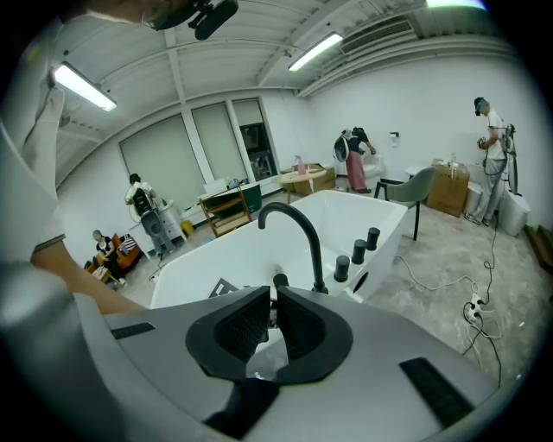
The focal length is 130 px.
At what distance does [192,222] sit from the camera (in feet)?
8.68

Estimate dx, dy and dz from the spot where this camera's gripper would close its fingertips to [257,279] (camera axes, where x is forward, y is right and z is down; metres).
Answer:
(0.824, -0.120, 0.383)

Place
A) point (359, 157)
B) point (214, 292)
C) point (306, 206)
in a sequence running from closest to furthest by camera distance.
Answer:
1. point (214, 292)
2. point (306, 206)
3. point (359, 157)

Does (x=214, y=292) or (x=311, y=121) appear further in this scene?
(x=311, y=121)

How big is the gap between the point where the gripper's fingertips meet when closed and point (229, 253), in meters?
0.81

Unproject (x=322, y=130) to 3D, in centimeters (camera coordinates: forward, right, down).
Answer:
(300.9, 129.5, -245.6)

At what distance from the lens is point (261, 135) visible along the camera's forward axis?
9.310ft

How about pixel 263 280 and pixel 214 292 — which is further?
pixel 263 280

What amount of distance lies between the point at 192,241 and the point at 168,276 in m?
1.79

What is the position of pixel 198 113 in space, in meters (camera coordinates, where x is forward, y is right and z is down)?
(2.090, -1.643, -2.320)

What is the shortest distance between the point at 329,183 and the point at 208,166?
2.61m

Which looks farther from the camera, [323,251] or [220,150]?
[220,150]

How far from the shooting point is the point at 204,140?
2.36m

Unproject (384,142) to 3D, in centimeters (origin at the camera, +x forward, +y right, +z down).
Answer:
(192.2, 221.2, -159.8)

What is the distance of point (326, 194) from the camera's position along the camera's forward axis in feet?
3.65

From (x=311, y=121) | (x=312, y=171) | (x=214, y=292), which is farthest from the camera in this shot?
(x=311, y=121)

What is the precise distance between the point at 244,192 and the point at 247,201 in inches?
8.13

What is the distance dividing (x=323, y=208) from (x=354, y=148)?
171.1 centimetres

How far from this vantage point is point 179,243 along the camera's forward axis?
2.22 m

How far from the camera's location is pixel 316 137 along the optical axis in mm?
3253

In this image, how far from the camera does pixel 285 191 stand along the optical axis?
337.2cm

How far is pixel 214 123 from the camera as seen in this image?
2320 mm

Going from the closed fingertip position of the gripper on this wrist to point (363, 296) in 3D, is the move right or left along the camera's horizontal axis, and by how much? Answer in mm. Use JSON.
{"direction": "right", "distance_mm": 492}

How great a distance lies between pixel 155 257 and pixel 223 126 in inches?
123.03

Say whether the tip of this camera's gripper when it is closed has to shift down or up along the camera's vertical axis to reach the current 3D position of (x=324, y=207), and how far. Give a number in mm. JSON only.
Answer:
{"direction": "up", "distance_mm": 177}

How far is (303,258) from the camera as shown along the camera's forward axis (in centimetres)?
107.4

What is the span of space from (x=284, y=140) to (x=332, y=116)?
54.26 inches
